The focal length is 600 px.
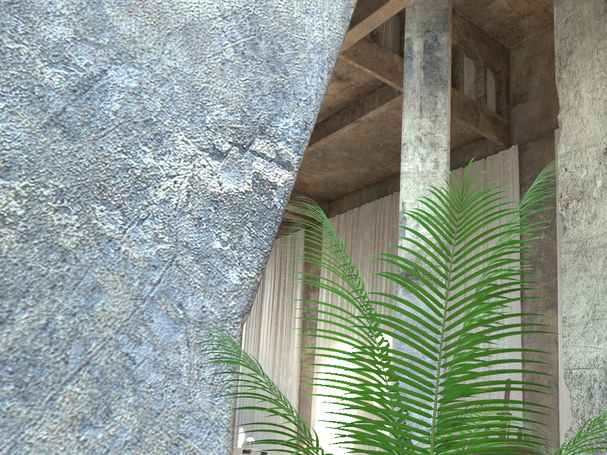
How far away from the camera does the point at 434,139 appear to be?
13.7 feet

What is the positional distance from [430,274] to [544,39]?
647 inches

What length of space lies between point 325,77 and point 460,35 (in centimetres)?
1433

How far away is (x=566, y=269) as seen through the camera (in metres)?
3.76

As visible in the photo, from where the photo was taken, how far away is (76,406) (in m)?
1.10

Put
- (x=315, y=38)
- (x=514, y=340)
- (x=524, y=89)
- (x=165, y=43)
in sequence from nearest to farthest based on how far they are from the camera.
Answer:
(x=165, y=43) → (x=315, y=38) → (x=514, y=340) → (x=524, y=89)

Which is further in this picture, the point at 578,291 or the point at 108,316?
the point at 578,291

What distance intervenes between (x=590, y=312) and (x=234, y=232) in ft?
9.54

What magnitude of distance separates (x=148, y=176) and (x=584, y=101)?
11.6ft

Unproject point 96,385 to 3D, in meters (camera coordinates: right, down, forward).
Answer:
(-0.40, 0.30, 1.13)

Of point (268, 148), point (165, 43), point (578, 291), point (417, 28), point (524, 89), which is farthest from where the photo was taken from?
point (524, 89)

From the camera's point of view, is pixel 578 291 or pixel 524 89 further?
pixel 524 89

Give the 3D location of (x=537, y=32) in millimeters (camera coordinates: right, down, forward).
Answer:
(5810, -4802, 15498)

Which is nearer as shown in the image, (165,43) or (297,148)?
(165,43)

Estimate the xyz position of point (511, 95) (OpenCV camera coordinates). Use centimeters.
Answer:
(529, -334, 1569)

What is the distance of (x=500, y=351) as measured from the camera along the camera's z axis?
64 centimetres

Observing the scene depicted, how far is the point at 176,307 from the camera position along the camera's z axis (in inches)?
49.9

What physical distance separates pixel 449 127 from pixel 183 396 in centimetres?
338

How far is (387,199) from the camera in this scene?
18289 mm

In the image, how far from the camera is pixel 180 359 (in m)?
1.24

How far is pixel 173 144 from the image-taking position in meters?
1.36

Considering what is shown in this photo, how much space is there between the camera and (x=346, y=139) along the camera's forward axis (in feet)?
54.8

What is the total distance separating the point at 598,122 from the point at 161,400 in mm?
3590
